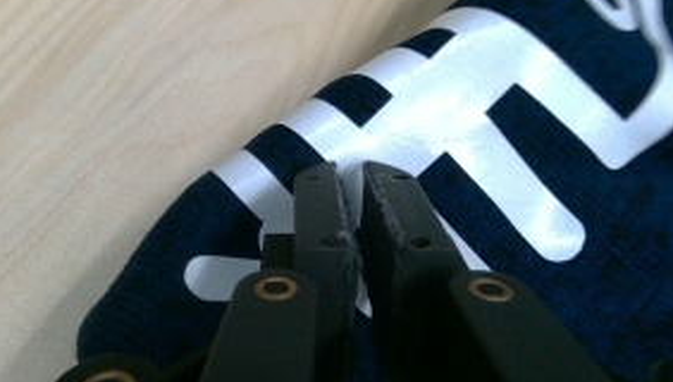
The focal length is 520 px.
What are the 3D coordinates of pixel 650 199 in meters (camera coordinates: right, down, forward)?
(0.089, 0.002, 0.152)

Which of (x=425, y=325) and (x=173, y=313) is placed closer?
(x=425, y=325)

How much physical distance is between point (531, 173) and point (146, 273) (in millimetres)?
100

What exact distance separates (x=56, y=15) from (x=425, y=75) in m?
0.112

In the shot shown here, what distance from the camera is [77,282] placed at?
131 millimetres

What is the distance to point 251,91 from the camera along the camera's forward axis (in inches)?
6.24

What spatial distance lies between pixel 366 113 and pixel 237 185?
0.122 ft

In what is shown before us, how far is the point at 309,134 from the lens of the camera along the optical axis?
5.04 inches

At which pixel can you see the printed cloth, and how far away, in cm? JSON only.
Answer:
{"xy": [636, 247], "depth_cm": 14.5}

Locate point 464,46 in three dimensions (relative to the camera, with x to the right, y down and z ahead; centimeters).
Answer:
(3.4, -3.8, 13.8)

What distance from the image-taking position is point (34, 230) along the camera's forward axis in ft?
0.434

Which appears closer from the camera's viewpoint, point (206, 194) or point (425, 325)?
point (425, 325)

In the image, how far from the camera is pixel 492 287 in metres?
0.074

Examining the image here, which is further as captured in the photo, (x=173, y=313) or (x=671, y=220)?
(x=671, y=220)

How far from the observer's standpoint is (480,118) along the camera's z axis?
5.46 inches

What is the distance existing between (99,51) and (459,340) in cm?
13.5

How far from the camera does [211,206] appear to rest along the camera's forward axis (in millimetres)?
117

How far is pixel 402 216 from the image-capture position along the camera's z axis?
0.088 meters
